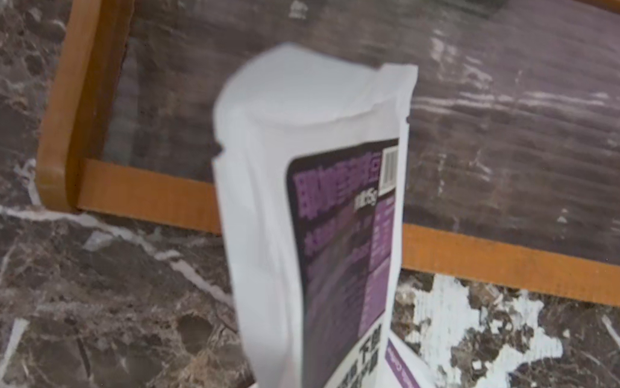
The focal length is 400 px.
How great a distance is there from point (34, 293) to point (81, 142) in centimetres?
6.9

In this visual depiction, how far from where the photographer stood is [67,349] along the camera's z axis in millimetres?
169

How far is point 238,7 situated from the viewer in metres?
0.224

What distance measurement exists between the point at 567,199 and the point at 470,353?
10.7 cm

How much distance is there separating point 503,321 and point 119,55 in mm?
237

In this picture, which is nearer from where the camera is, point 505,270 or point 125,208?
point 125,208

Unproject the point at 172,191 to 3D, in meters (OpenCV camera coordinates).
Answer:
(-0.059, 0.000, 0.171)

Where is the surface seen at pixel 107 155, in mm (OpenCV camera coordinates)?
(-96, -16, 190)

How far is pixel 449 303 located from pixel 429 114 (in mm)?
99

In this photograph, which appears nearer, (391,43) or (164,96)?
(164,96)

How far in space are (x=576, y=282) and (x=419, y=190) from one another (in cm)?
9.0

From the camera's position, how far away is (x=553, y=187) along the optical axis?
0.248 m

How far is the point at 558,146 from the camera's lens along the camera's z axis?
255mm

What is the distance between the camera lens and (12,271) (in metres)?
0.171

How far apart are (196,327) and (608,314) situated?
0.233 metres

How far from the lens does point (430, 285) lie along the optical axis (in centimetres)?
21.7

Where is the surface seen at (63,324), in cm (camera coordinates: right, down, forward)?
(-11.0, 5.5, 17.1)

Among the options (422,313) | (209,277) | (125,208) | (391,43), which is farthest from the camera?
(391,43)

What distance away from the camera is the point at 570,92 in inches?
10.45

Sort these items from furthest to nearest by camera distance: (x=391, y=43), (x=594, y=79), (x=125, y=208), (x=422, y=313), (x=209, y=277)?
1. (x=594, y=79)
2. (x=391, y=43)
3. (x=422, y=313)
4. (x=209, y=277)
5. (x=125, y=208)

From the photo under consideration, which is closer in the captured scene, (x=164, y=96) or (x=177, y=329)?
(x=177, y=329)

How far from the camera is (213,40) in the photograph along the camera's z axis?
8.53 inches

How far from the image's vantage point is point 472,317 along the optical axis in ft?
0.713
